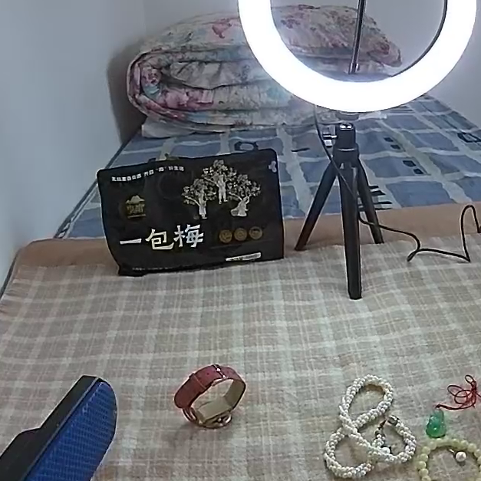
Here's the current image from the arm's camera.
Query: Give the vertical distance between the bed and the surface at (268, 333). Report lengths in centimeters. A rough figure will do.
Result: 0
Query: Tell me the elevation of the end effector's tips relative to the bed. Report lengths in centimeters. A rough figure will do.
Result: 23
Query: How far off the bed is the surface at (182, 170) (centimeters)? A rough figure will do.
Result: 13
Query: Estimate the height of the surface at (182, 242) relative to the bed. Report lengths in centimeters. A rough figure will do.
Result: 4
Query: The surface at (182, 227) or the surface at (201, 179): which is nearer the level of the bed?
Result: surface at (182, 227)
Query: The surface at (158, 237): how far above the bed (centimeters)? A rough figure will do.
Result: 5
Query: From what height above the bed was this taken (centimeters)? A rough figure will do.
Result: 33
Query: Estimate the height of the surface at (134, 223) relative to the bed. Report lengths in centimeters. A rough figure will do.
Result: 8
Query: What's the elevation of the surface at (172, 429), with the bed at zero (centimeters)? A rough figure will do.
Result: 0
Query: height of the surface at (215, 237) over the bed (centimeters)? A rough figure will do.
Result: 4
